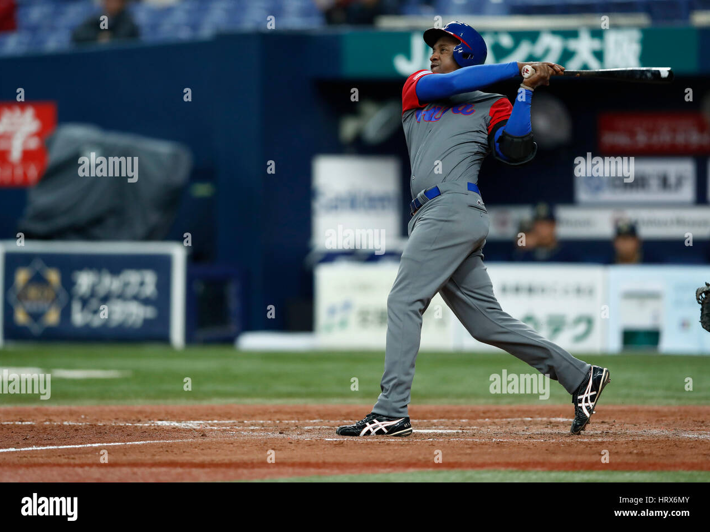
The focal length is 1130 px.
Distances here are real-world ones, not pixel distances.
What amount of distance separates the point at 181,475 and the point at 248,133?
37.9ft

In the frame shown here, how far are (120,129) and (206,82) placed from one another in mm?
1880

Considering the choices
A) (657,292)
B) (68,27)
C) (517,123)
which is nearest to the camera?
(517,123)

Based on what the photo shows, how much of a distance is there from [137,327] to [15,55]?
6.56 meters

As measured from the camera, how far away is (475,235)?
585 centimetres

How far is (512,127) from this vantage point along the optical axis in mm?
5715

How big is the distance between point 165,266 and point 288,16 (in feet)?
19.1

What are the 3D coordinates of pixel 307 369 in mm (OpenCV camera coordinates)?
(-486, 1061, 11656)

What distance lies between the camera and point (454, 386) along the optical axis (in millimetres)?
9945

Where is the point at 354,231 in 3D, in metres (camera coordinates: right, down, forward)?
(-0.01, -0.50, 16.66)

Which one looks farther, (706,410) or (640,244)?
(640,244)

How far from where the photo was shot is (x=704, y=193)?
17.0m

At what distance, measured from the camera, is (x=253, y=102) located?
52.1 feet

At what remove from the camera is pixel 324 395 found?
9266 mm

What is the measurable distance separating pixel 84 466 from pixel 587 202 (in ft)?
43.2

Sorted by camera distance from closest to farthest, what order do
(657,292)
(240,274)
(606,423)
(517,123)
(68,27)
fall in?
1. (517,123)
2. (606,423)
3. (657,292)
4. (240,274)
5. (68,27)

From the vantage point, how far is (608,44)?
589 inches

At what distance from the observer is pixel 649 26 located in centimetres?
1496

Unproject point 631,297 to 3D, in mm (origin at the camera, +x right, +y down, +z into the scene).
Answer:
(3237, 374, 13273)

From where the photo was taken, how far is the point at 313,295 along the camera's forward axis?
53.7ft

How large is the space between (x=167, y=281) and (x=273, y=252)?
7.23 ft

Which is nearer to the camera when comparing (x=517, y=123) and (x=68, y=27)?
(x=517, y=123)
